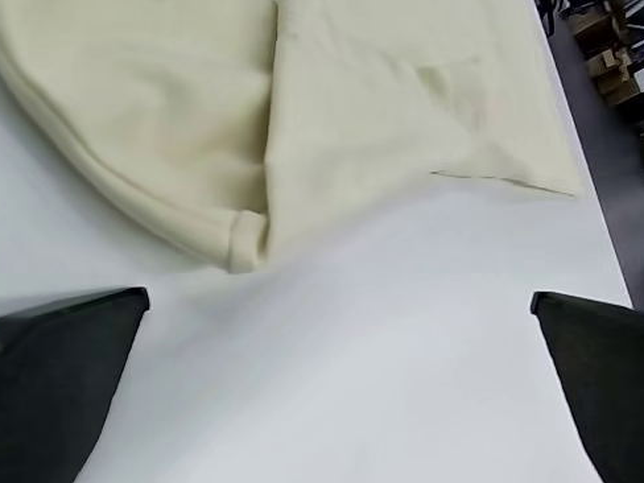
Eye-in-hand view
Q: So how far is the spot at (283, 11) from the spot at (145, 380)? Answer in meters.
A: 0.134 m
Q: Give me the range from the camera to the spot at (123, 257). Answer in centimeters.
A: 10.9 cm
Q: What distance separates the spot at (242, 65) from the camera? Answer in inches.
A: 5.3 in
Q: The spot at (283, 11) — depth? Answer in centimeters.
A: 15.5 cm
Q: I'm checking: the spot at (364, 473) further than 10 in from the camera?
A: No
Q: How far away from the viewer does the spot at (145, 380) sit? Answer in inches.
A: 4.1 in
